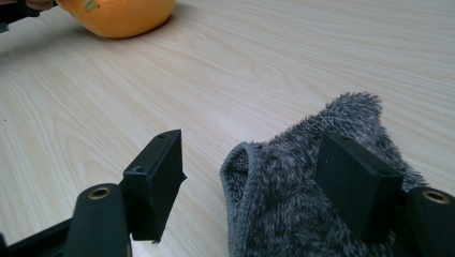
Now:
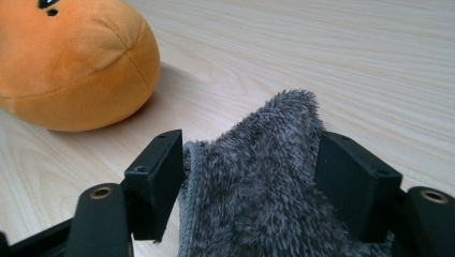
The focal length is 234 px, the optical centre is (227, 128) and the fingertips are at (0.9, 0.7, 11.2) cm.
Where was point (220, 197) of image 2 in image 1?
[275, 204]
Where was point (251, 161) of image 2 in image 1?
[307, 167]
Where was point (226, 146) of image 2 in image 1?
[282, 149]
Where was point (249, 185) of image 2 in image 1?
[309, 194]
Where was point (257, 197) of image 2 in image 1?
[324, 209]
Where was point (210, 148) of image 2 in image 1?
[268, 151]
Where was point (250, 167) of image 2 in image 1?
[306, 174]
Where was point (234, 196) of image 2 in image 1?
[291, 204]
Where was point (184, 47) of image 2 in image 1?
[224, 42]
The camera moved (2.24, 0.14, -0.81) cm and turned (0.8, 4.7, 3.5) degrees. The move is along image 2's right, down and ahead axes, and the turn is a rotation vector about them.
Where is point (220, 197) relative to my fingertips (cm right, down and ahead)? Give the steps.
Same point in image 1: (275, 204)
Lens distortion: small
Without the rotation = (275, 204) rotated by (-0.8, -4.7, -3.5) degrees = (260, 204)
Shift in x = 260 − 220 = 40 px
Pixels from centre = 260 − 227 = 33 px
Depth = (focal length × move right − pixels from centre × move ahead) ÷ shift = (234 × 2.24 − 33 × (-0.81)) ÷ 40 = (524.16 − (-26.73)) ÷ 40 = 550.89 ÷ 40 = 13.8 cm
Right of the camera = (x − centre x) × depth ÷ focal length = (220 − 227) × 13.8 ÷ 234 = -0.4 cm
Down from the camera = (y − centre y) × depth ÷ focal length = (197 − 128) × 13.8 ÷ 234 = 4.1 cm
From the fingertips = (right, down, depth) − fingertips = (-0.4, 4.1, 13.8) − (0.9, 0.7, 11.2) = (-1.3, 3.4, 2.6) cm
Would the fingertips close on that exact spot? no
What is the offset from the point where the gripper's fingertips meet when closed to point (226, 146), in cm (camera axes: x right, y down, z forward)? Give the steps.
Same point in image 1: (282, 149)
Lens distortion: small
Without the rotation = (282, 149) rotated by (-0.8, -4.7, -3.5) degrees = (263, 149)
Shift in x = 263 − 226 = 37 px
Pixels from centre = 263 − 227 = 36 px
Depth = (focal length × move right − pixels from centre × move ahead) ÷ shift = (234 × 2.24 − 36 × (-0.81)) ÷ 37 = (524.16 − (-29.16)) ÷ 37 = 553.32 ÷ 37 = 15.0 cm
Right of the camera = (x − centre x) × depth ÷ focal length = (226 − 227) × 15.0 ÷ 234 = -0.1 cm
Down from the camera = (y − centre y) × depth ÷ focal length = (146 − 128) × 15.0 ÷ 234 = 1.2 cm
From the fingertips = (right, down, depth) − fingertips = (-0.1, 1.2, 15.0) − (0.9, 0.7, 11.2) = (-1.0, 0.5, 3.8) cm
Would the fingertips close on that exact spot? no
